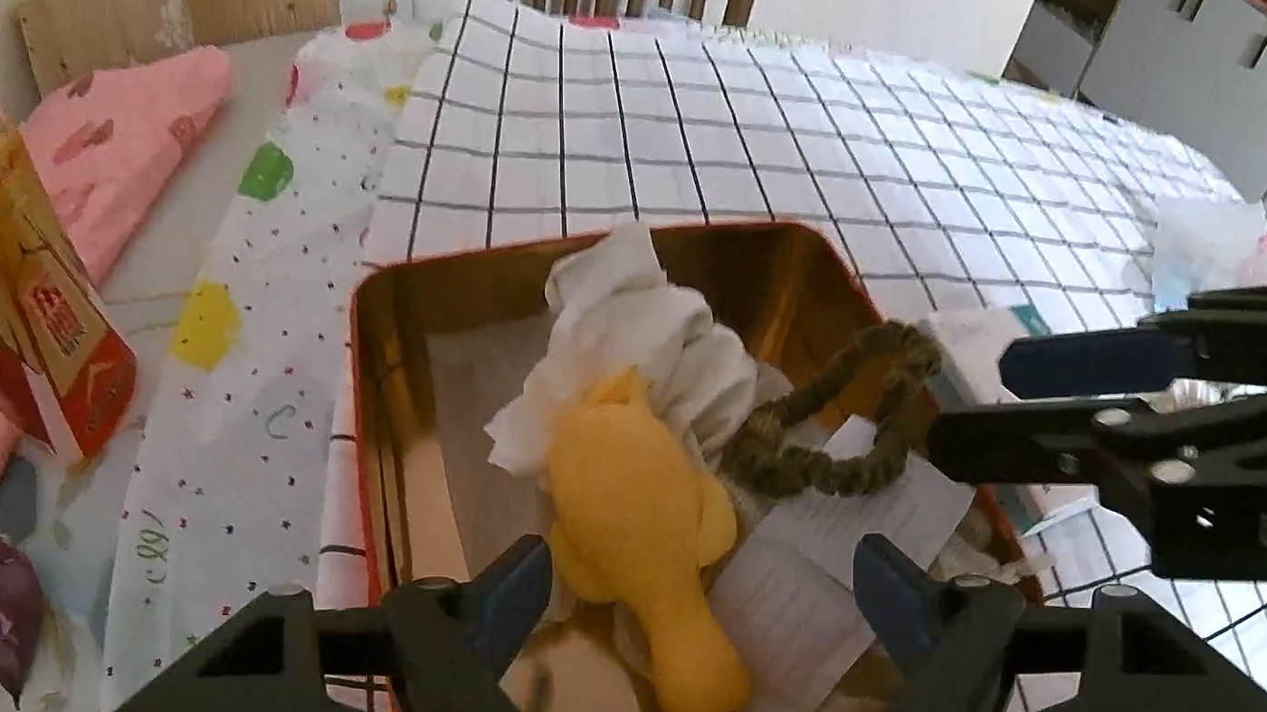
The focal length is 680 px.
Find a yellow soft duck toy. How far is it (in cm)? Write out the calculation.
Location: (637, 507)
Opposite edges: (557, 420), (745, 667)
Size in pixels = √((745 − 557)² + (667 − 420)²) = 310 px
True size ≈ 9.0 cm
Depth = focal length × true size / size in pixels = 680 × 9.0 / 310 = 19.7 cm
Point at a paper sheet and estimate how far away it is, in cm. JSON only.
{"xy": [802, 598], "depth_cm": 18.6}
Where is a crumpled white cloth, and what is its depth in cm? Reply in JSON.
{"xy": [637, 327], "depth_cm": 21.4}
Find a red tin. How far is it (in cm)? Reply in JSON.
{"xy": [361, 363], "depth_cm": 19.2}
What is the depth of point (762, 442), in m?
0.212
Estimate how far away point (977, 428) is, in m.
0.144
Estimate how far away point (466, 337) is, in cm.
25.1
